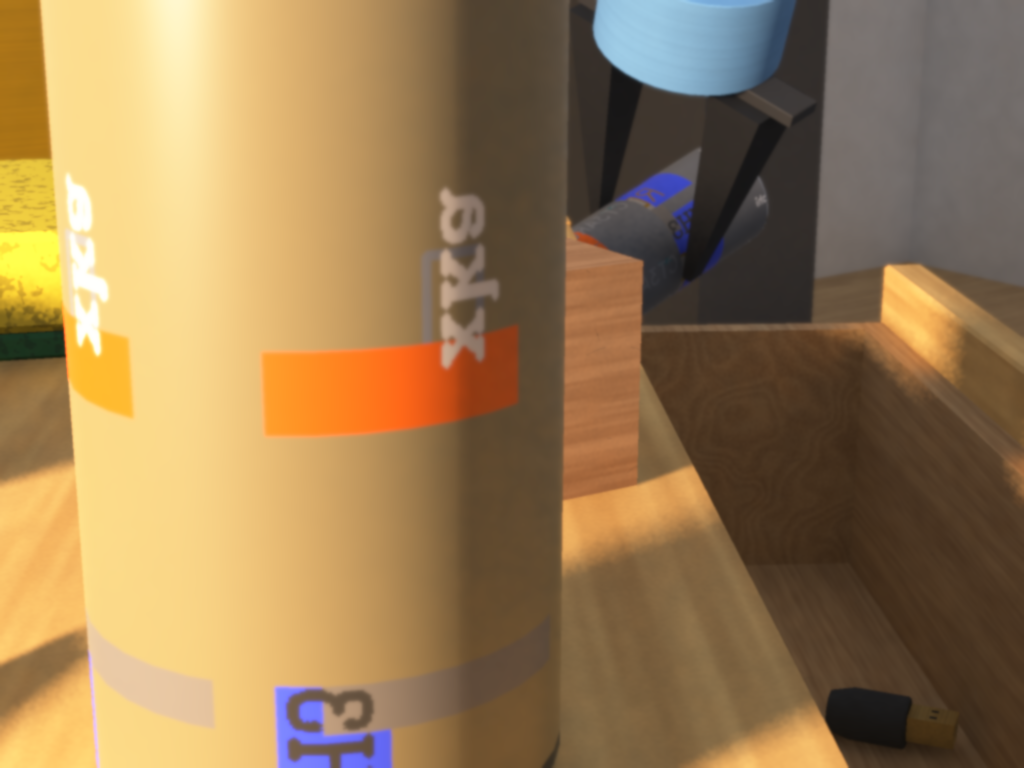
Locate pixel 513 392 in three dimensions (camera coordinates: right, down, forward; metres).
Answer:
(0.000, 0.001, 0.166)

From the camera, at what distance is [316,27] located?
146 mm

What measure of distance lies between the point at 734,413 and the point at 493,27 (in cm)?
38.5

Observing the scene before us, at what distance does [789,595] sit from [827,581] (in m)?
0.018

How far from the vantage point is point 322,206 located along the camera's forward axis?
0.151 m

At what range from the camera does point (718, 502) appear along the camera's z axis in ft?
1.763

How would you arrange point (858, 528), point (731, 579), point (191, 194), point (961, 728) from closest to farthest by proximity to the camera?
point (191, 194)
point (731, 579)
point (961, 728)
point (858, 528)

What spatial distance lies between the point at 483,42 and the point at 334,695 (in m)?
0.065

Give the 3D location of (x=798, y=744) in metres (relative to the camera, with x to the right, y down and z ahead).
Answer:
(0.035, 0.044, 0.203)

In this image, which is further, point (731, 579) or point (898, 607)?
point (898, 607)

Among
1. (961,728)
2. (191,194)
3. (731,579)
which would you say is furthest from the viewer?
(961,728)

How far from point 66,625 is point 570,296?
0.314 feet

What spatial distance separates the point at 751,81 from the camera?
2.274 ft

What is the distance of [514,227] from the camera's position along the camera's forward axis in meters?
0.162

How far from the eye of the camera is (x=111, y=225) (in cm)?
15.7

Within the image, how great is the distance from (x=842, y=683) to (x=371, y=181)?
344 mm

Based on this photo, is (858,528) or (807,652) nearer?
(807,652)

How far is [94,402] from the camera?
166mm

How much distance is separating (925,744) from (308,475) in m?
0.305

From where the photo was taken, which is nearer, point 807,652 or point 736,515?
point 807,652

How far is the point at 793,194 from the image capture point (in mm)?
1675

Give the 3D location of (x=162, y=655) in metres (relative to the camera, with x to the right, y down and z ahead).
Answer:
(-0.035, 0.027, 0.167)

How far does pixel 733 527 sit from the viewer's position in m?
0.540
